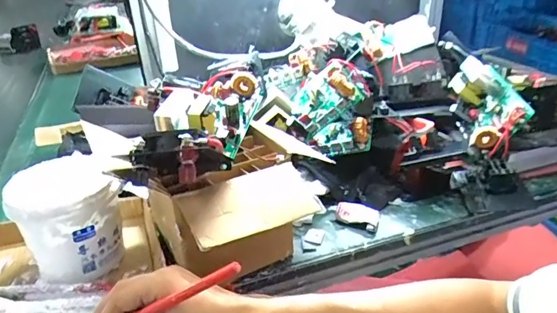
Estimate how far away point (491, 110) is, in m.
0.642
